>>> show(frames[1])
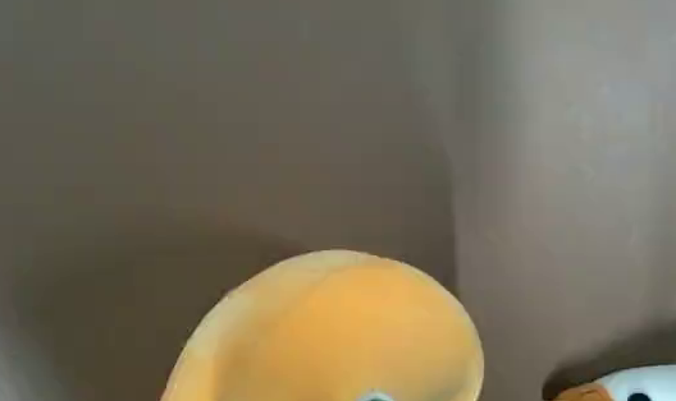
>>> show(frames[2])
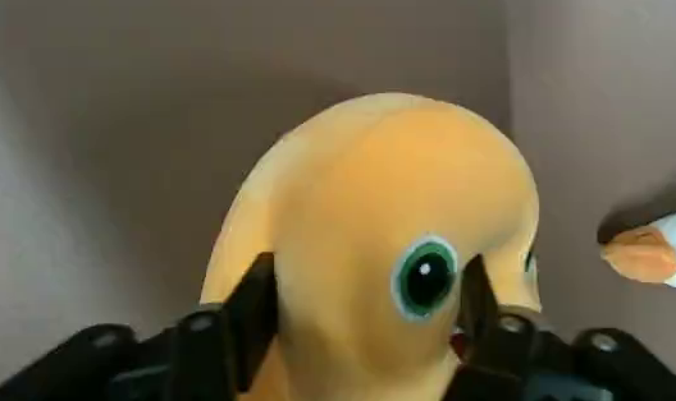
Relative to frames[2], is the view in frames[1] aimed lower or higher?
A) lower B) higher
B
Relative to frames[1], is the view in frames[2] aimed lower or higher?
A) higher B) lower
B
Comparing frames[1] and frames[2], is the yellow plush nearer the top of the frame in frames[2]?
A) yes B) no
A
